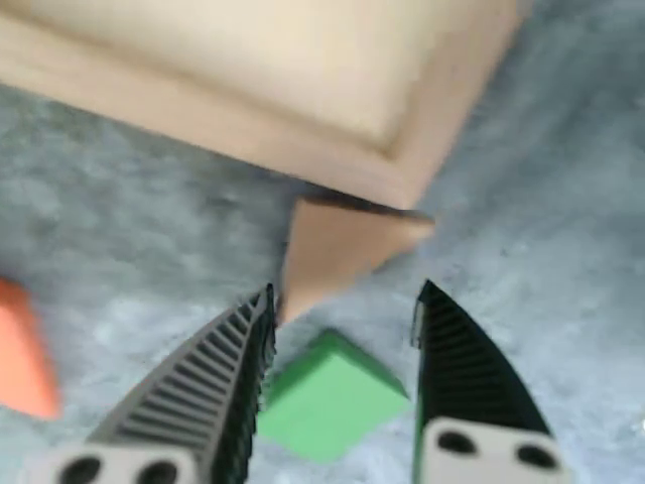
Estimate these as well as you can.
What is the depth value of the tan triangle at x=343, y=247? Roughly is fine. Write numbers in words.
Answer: One hundred eighteen millimetres
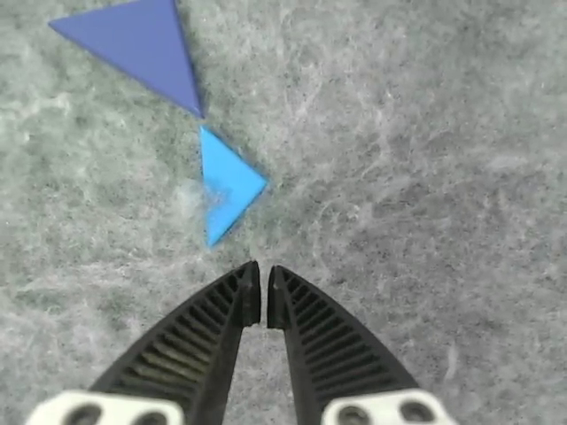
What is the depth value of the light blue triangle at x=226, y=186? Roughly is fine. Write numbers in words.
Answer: One hundred fifty-seven millimetres
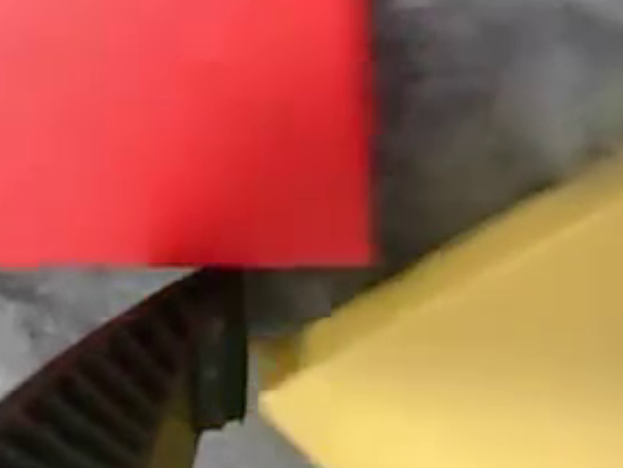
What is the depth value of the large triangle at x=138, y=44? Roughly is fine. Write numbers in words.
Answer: One hundred millimetres
